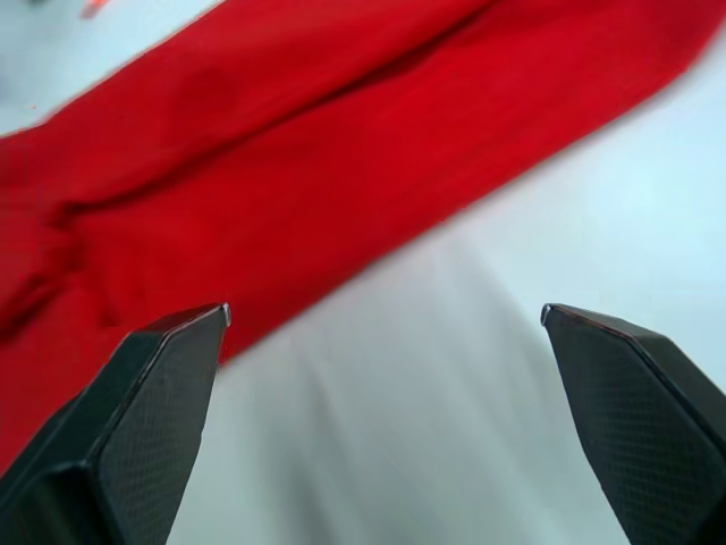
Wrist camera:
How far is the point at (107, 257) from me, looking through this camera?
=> about 21.8 centimeters
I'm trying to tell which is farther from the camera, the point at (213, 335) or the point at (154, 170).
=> the point at (154, 170)
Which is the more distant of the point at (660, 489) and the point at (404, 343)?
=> the point at (404, 343)
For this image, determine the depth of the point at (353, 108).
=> about 19.0 centimeters
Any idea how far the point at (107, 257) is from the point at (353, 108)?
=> about 14.0 centimeters
